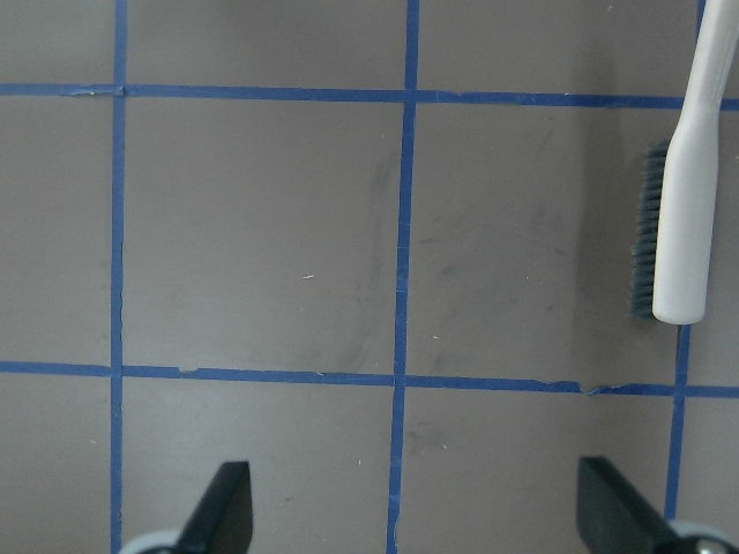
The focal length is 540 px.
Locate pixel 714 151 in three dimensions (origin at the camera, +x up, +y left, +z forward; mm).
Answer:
(92, -248, 385)

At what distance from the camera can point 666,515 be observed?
0.460m

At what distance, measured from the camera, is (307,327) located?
0.456m

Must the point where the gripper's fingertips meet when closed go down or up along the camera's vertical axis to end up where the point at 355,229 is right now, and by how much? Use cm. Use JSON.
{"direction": "up", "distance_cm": 9.9}

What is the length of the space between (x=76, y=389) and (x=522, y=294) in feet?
1.287

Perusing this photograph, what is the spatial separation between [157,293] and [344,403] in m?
0.185

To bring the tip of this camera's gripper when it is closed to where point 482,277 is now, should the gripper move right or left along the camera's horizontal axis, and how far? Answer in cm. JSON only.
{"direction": "right", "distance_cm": 8.0}

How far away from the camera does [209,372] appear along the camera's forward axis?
18.16 inches

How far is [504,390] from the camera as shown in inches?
17.92

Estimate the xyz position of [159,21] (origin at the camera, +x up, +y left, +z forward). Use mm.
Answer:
(212, 174, 440)

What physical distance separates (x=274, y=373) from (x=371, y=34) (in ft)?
0.963

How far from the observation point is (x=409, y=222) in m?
0.446

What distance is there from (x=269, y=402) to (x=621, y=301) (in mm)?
309

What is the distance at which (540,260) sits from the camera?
44.6 cm

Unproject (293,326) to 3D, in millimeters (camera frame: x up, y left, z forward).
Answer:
(-40, 66, 456)

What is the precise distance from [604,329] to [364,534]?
0.893 feet

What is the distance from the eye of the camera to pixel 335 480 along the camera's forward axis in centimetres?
46.6

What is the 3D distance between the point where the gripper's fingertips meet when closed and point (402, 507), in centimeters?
33.7

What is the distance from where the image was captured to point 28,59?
17.54 inches

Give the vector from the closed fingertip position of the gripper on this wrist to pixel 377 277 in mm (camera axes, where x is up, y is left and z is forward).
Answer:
(59, 7, 290)

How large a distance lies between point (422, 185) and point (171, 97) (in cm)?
22.0

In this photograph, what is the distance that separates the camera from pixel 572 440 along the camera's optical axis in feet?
1.499
